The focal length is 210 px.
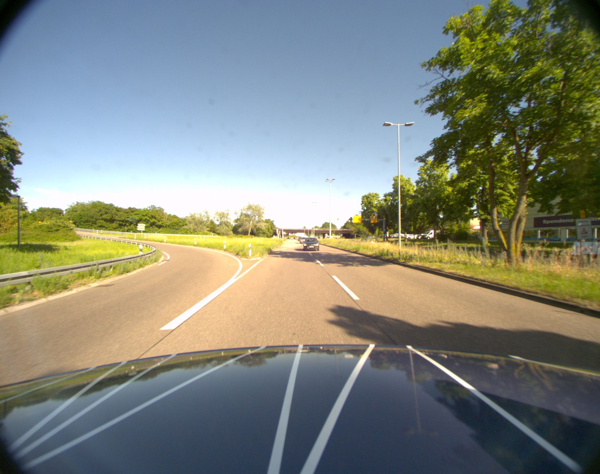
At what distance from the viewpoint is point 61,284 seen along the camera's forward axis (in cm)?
671

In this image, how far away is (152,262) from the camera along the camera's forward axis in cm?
1401

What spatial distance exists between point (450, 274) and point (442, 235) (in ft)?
155

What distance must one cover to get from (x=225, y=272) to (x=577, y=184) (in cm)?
2821

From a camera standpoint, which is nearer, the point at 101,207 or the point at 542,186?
the point at 542,186

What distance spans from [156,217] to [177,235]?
1790 centimetres

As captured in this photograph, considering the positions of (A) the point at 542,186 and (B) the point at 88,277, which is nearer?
(B) the point at 88,277

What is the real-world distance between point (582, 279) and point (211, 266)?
14763 millimetres

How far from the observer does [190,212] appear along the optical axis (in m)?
79.3

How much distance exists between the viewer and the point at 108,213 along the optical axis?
7810cm

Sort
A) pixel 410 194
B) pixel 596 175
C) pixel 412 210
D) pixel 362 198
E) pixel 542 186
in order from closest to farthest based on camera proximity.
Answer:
pixel 596 175
pixel 542 186
pixel 412 210
pixel 410 194
pixel 362 198

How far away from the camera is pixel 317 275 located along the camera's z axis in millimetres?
8899

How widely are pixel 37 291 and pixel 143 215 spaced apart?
81385mm

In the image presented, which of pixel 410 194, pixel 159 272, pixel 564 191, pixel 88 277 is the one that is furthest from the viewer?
pixel 410 194

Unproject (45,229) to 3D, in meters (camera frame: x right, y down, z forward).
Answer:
(-40.44, -1.60, 33.34)

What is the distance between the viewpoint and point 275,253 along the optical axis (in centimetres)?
2029

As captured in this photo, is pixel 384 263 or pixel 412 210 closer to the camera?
pixel 384 263

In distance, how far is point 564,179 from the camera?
61.5ft

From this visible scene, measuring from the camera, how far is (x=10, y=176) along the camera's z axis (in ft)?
34.9

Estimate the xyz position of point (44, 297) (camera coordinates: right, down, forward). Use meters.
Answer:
(-7.40, 1.69, 6.07)

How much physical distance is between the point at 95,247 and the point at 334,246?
2779 cm

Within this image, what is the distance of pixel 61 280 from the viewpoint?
266 inches

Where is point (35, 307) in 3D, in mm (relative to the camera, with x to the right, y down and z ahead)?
(-7076, 1814, 5607)
